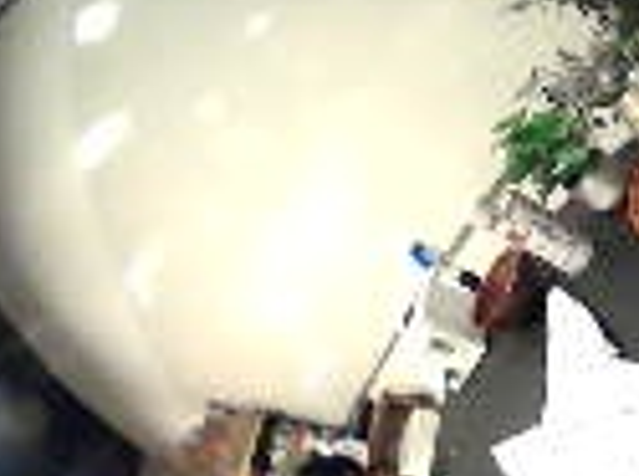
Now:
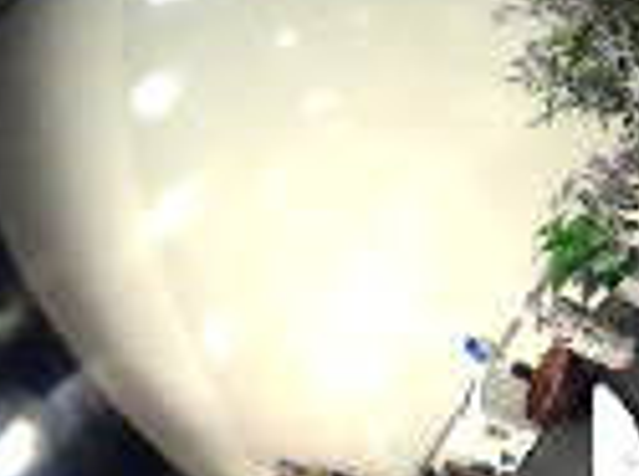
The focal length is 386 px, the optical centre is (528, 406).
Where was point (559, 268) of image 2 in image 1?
[518, 165]
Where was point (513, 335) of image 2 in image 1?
[463, 242]
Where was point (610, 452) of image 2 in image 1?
[567, 352]
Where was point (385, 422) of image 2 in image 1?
[321, 351]
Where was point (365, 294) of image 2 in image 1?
[301, 206]
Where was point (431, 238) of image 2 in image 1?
[377, 142]
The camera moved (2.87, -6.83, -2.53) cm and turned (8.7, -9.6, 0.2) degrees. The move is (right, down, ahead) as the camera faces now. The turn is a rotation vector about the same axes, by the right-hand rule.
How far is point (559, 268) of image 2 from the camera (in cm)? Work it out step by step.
Match in image 1: (518, 165)
Lens distortion: too large to triangulate
Estimated depth ≈ 63.5 cm
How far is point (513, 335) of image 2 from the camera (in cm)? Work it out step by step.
Match in image 1: (463, 242)
Lens distortion: too large to triangulate
Estimated depth ≈ 114.8 cm
